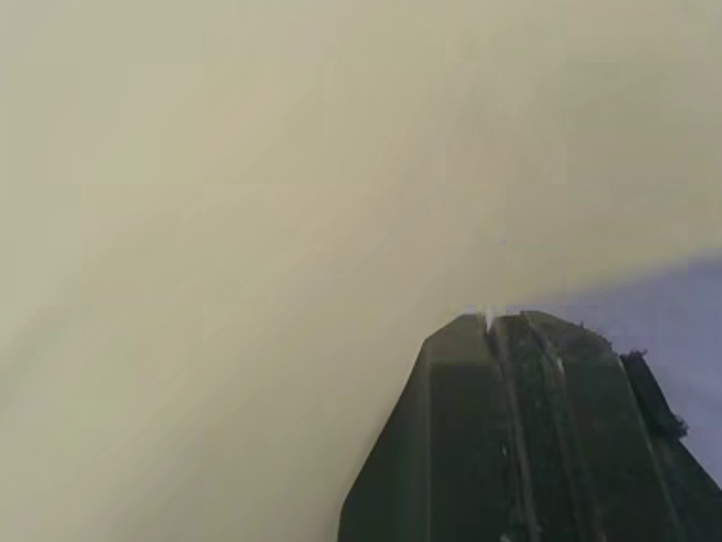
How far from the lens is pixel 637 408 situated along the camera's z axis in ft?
0.215

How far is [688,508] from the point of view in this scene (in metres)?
0.058

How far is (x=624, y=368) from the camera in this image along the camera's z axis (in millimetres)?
70

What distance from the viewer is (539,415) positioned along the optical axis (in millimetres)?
65

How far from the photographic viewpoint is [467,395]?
0.067 meters

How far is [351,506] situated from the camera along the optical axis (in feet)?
0.234

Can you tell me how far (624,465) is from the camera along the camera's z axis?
6.0 cm

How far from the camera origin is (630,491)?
0.059m
